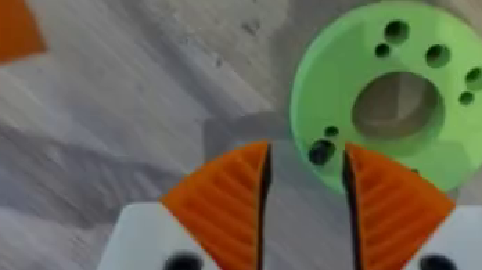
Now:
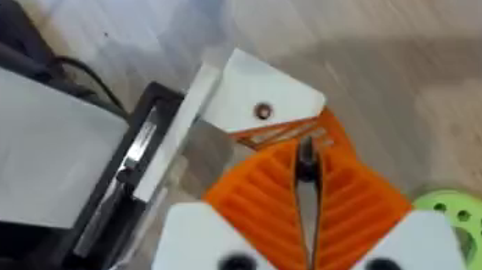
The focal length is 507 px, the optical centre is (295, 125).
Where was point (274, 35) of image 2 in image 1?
out of view
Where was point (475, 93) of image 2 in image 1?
out of view
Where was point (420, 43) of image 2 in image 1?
out of view
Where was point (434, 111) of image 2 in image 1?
out of view
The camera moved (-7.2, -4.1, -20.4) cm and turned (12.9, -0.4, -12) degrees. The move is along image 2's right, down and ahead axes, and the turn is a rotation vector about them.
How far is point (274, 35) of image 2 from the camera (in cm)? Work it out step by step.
Same point in image 1: out of view, so can't triangulate
Depth by eye ≈ 41.8 cm
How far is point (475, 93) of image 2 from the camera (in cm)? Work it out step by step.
Same point in image 1: out of view, so can't triangulate
Depth by eye ≈ 40.8 cm
